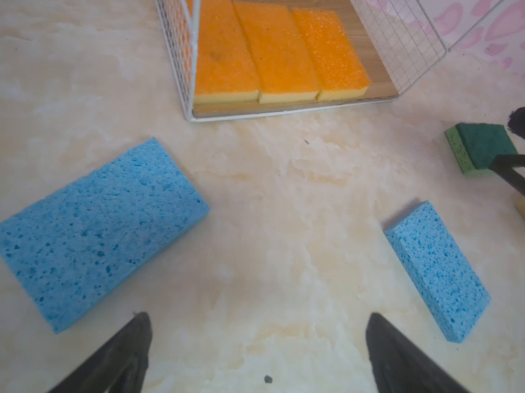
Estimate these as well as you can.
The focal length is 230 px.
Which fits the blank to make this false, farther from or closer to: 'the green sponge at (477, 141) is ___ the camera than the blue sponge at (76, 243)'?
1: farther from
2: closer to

2

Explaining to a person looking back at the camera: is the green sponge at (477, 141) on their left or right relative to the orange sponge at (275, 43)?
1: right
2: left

2

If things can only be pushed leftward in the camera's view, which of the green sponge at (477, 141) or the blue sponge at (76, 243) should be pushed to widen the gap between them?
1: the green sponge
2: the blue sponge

2

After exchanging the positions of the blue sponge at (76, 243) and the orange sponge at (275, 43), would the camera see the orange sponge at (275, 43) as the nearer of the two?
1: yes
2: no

1

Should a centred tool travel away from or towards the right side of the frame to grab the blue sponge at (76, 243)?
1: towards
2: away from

2

